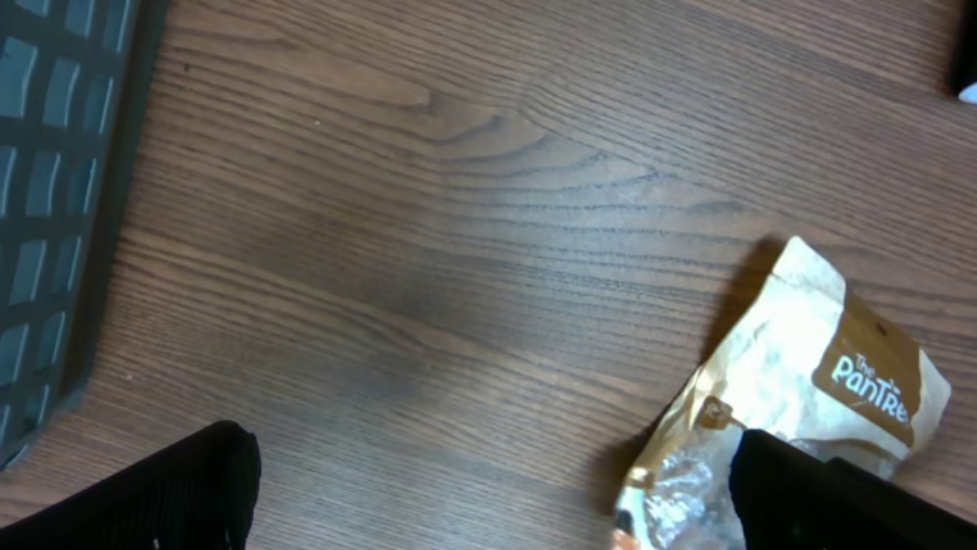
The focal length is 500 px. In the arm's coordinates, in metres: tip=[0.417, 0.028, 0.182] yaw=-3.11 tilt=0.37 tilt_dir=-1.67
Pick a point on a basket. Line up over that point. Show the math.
Basket: pixel (63, 199)
Going straight down, the gripper lands at: (470, 303)
Offset right in the picture ≈ -0.173 m
Offset up in the picture ≈ 0.053 m
Picture right, in the arm's axes = (cos(yaw), sin(yaw)) = (cos(-3.11), sin(-3.11)) = (-1.000, -0.032)
Picture up, in the arm's axes = (-sin(yaw), cos(yaw)) = (0.032, -1.000)
Move = offset right × picture right + offset up × picture up = -0.173 × (-1.000, -0.032) + 0.053 × (0.032, -1.000) = (0.175, -0.047) m
Target = tip + move = (0.417, 0.028) + (0.175, -0.047) = (0.592, -0.019) m
Distance to move = √(0.175² + (-0.047)²) = 0.181 m
Lined up to begin with (within 0.02 m)? 0.181 ≥ 0.02, so no
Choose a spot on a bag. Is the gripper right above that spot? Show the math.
Bag: pixel (826, 367)
Going straight down, the gripper lands at: (470, 303)
Offset right in the picture ≈ 0.193 m
Offset up in the picture ≈ -0.029 m
Picture right, in the arm's axes = (cos(yaw), sin(yaw)) = (cos(-3.11), sin(-3.11)) = (-1.000, -0.032)
Picture up, in the arm's axes = (-sin(yaw), cos(yaw)) = (0.032, -1.000)
Move = offset right × picture right + offset up × picture up = 0.193 × (-1.000, -0.032) + (-0.029) × (0.032, -1.000) = (-0.194, 0.023) m
Target = tip + move = (0.417, 0.028) + (-0.194, 0.023) = (0.223, 0.051) m
Distance to move = √((-0.194)² + 0.023²) = 0.195 m
Lined up (within 0.02 m)? 0.195 ≥ 0.02, so no
